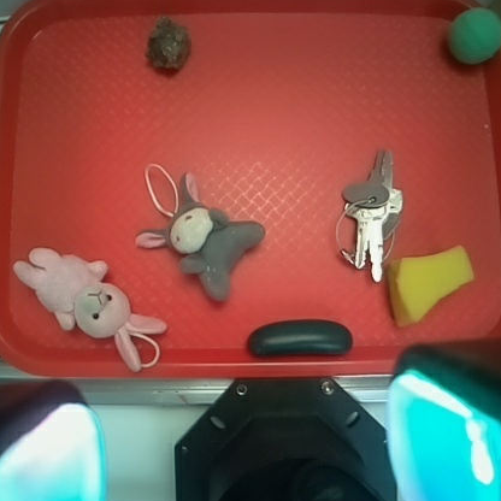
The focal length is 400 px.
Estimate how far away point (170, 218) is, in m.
0.292
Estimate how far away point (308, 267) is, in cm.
28.9
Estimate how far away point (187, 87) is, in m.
0.301
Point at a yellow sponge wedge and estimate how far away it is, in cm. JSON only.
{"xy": [430, 284], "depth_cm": 27.4}
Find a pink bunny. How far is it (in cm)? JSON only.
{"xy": [82, 302], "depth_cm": 25.4}
